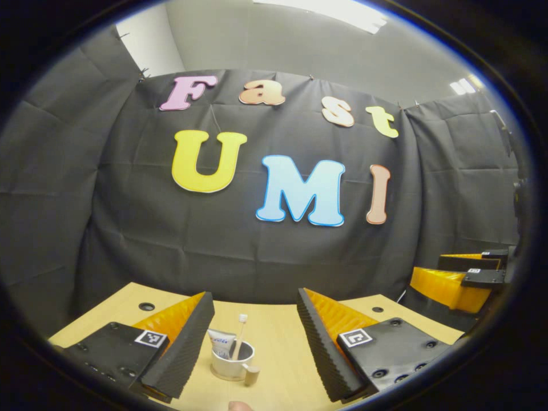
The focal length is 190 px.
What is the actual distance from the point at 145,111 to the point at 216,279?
1.215 m

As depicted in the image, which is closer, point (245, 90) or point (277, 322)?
point (277, 322)

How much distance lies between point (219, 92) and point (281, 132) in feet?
1.708

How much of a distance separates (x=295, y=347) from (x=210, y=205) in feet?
2.390

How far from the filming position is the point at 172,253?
2.378 ft

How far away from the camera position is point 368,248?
2.884 feet

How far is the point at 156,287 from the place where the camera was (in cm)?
67.3

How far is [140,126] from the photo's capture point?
2.571 feet

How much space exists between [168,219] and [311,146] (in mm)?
843

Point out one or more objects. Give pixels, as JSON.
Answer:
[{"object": "toothbrush", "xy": [239, 334]}, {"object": "coaster", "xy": [225, 378]}]

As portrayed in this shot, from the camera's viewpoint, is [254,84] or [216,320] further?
[254,84]

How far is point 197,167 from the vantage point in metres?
0.832

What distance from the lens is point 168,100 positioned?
857 millimetres

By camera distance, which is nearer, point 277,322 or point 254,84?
point 277,322

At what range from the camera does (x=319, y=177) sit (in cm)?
90.6

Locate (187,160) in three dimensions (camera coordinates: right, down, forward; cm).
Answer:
(-42.7, -26.0, 81.8)

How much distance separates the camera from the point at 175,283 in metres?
0.699

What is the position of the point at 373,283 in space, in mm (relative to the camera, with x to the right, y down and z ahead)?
(595, 506, 861)
